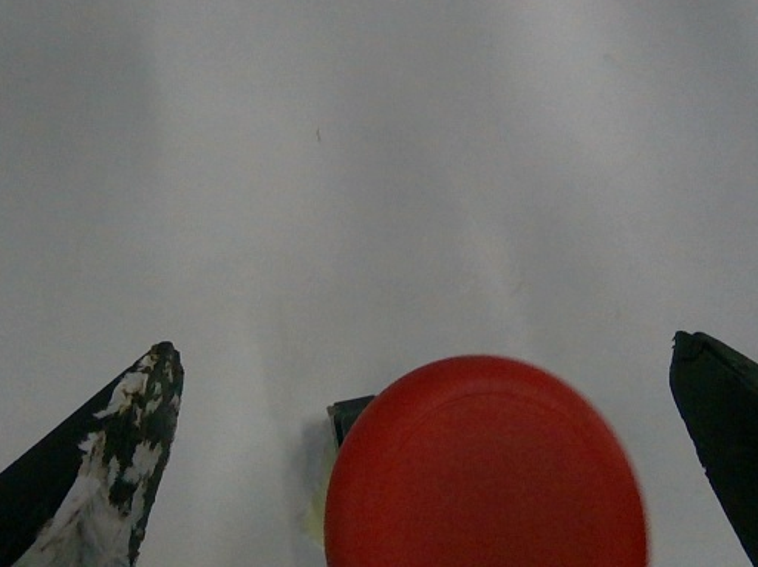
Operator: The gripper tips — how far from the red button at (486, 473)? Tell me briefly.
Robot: 3.0 centimeters from the fingertips.
